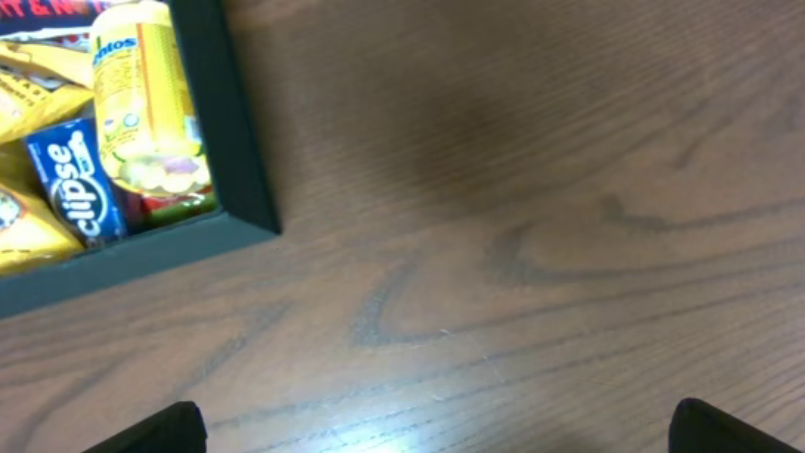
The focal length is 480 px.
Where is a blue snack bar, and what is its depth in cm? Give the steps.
Pixel: (62, 145)
Opposite edges: (48, 195), (107, 175)
Size in pixels = √((107 − 48)² + (195 − 175)²) = 62 px
Actual size ≈ 3.3 cm
Distance = focal length × actual size ÷ size in pixels = 480 × 3.3 ÷ 62 = 25.5 cm
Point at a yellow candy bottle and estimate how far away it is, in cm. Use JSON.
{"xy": [148, 127], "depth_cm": 22.9}
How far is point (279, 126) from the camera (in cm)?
31.1
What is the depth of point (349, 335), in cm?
29.8
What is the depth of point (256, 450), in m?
0.293
